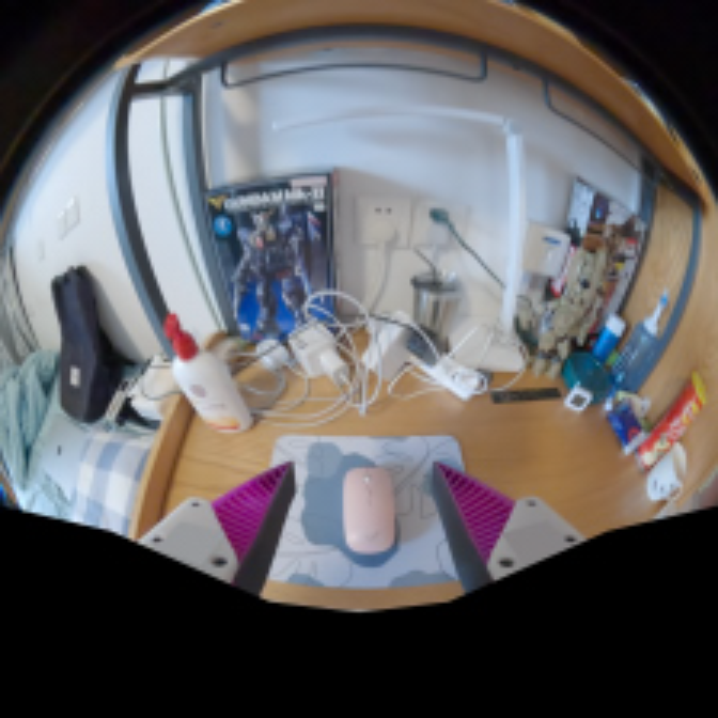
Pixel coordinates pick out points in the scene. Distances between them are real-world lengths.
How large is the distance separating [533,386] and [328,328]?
389 millimetres

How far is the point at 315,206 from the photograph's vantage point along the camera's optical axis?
0.340 metres

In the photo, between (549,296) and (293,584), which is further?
(549,296)

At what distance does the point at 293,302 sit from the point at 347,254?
0.420 feet

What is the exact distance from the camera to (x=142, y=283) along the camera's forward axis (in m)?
0.255

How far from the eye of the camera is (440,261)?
47.0 cm

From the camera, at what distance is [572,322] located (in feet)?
1.224

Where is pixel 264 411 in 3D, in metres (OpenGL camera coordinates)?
(-0.149, -0.084, -0.417)

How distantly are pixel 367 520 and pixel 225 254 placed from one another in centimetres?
42.3

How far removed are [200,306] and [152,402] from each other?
0.237m

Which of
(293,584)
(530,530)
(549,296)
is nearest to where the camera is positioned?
(530,530)

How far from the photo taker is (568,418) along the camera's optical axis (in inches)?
15.22

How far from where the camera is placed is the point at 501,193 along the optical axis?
0.368 metres

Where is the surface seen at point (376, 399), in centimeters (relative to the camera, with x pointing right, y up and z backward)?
(2.7, -6.4, -43.7)

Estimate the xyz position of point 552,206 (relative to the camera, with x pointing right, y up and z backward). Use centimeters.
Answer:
(35.2, 27.6, -35.8)

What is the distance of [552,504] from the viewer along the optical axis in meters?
0.286

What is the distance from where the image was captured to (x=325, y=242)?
1.248 feet

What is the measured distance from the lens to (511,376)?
45.7 centimetres

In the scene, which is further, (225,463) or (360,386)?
(360,386)

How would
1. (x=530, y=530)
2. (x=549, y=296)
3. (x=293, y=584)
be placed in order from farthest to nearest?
(x=549, y=296)
(x=293, y=584)
(x=530, y=530)

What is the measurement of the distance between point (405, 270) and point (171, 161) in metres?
0.491

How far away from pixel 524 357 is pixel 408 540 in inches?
15.29

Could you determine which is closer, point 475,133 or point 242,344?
point 475,133
